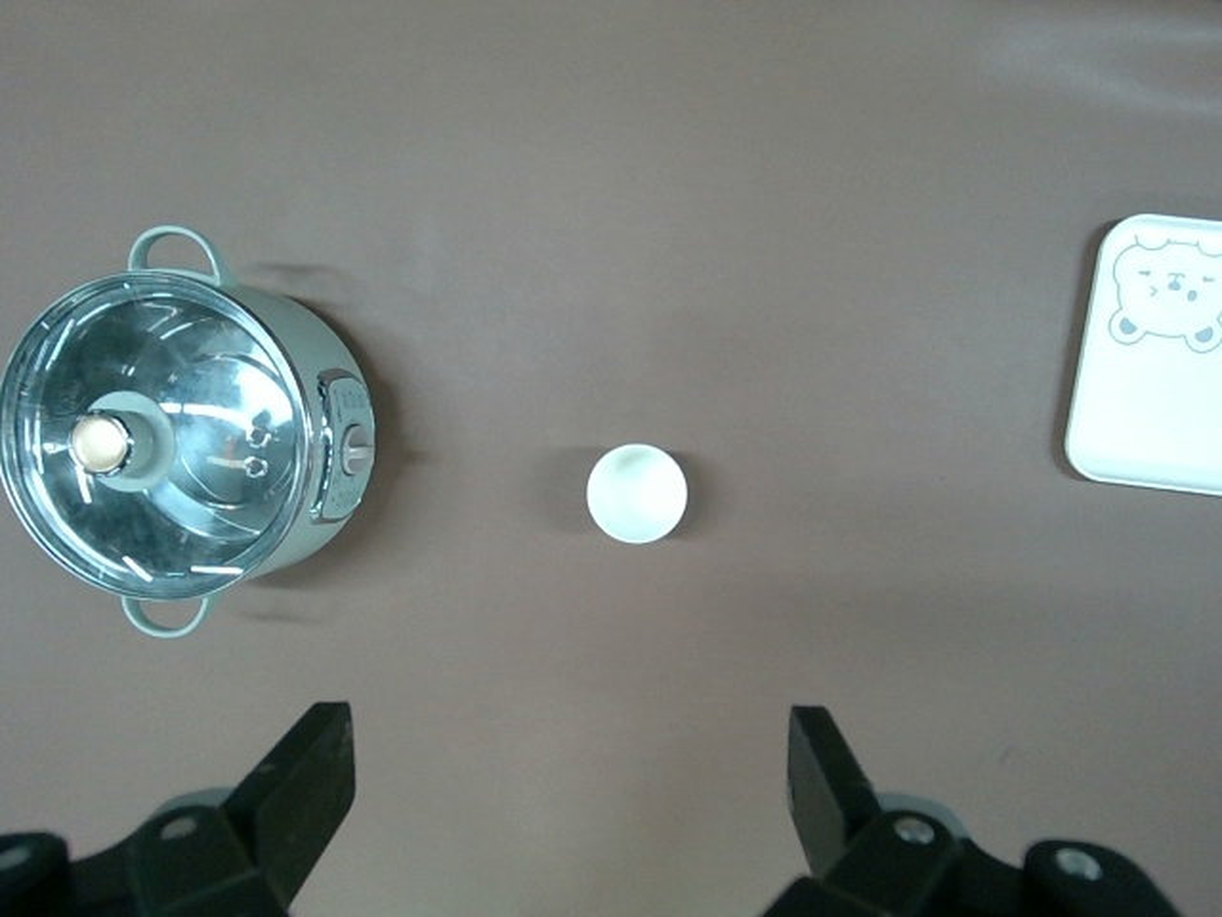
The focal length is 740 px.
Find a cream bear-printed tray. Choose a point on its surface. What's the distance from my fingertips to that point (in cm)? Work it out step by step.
Where the fingertips would meet: pixel (570, 746), depth: about 16.4 cm
Cream bear-printed tray: pixel (1148, 411), depth: about 61.5 cm
Ahead = object depth - fingertip depth = 61.5 - 16.4 = 45.1 cm
Right of the fingertips: about 45.6 cm
Down from the fingertips: about -10.8 cm
Total distance = sqrt(ahead^2 + right^2 + down^2) = sqrt(45.1^2 + 45.6^2 + (-10.8)^2) = 65.0 cm
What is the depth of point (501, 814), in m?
0.69
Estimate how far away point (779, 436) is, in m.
0.64
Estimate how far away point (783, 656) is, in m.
0.66
